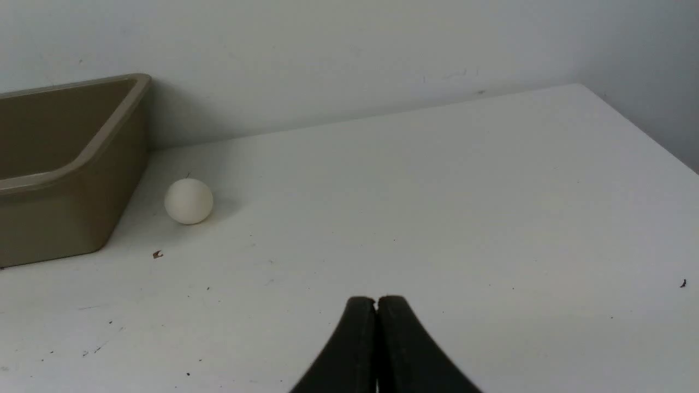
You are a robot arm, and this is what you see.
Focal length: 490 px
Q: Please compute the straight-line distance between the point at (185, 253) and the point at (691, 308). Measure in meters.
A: 0.339 meters.
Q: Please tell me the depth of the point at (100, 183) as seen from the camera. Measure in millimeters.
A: 388 millimeters.
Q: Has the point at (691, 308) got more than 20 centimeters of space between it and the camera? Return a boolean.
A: True
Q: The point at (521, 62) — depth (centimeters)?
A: 53.5 centimeters.
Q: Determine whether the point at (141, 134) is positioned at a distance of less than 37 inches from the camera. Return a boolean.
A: True
